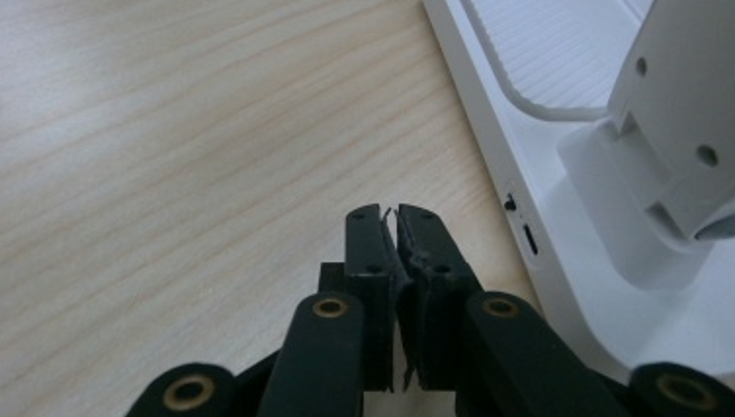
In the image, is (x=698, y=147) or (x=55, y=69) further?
(x=55, y=69)

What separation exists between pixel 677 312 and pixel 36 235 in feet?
0.541

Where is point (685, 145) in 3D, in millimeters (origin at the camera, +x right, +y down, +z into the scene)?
(70, -14, 95)

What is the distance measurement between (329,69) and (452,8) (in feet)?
0.173

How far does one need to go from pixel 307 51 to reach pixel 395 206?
73 mm

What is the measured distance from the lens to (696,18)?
0.241ft

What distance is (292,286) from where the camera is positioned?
0.110 meters

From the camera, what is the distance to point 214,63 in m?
0.149

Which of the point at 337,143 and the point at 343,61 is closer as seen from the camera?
the point at 337,143

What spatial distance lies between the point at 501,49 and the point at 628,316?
0.096m

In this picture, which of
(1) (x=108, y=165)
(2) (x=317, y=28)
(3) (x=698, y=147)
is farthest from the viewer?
(2) (x=317, y=28)

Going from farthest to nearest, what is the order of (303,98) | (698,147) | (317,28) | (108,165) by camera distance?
(317,28) → (303,98) → (108,165) → (698,147)

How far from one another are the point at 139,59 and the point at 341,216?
9.2cm

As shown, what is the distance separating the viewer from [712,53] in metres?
0.074

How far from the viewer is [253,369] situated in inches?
2.50

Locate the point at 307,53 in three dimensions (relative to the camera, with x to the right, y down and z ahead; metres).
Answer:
(-0.023, -0.058, 0.159)

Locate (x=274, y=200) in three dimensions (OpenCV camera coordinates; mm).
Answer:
(-27, -2, 123)

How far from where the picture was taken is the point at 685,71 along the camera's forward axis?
79 millimetres

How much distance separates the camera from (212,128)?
0.134 m

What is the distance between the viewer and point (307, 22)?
169 millimetres

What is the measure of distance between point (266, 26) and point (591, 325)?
0.149 m

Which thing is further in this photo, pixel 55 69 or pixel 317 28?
pixel 317 28

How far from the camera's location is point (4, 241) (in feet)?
0.342
